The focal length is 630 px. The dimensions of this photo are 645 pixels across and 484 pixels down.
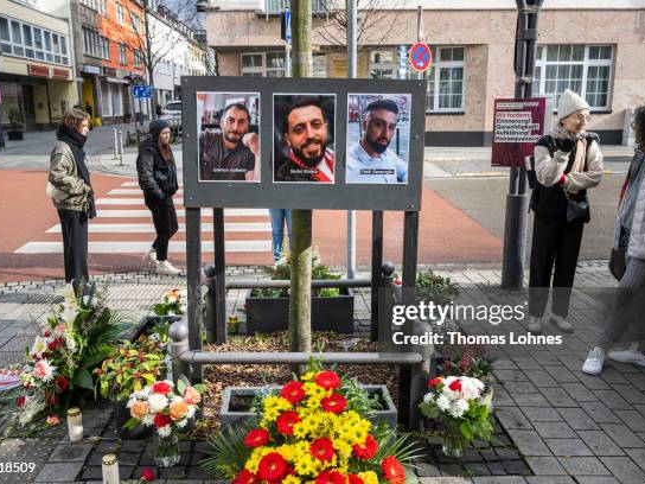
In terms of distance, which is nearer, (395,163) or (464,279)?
(395,163)

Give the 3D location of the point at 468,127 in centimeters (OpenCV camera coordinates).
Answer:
(547, -427, 2343)

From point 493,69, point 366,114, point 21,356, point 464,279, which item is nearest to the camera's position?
point 366,114

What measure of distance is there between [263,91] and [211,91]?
11.1 inches

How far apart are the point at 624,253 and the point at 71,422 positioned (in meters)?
4.25

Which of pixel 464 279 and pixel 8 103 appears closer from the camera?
pixel 464 279

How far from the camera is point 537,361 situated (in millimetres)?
4921

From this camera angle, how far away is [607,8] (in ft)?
73.1

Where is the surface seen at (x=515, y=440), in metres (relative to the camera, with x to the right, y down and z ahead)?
(1.13, 1.17, 3.70)

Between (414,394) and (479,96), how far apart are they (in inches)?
824

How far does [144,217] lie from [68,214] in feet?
17.3

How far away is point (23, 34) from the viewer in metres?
37.0

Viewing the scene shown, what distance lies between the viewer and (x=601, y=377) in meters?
4.59

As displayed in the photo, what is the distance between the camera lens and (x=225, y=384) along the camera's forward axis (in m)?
4.28

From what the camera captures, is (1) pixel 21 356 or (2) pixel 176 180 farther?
(2) pixel 176 180

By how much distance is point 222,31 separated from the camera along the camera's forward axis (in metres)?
23.5

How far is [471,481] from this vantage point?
329 cm

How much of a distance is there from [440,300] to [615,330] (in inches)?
50.9

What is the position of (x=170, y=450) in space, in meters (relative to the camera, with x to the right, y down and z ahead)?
(-0.83, 1.13, 3.40)

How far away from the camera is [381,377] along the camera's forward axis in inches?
171

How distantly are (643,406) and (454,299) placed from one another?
5.20 feet

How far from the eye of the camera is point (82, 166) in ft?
19.6

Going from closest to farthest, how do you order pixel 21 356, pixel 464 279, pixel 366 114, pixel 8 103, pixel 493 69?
pixel 366 114 < pixel 21 356 < pixel 464 279 < pixel 493 69 < pixel 8 103
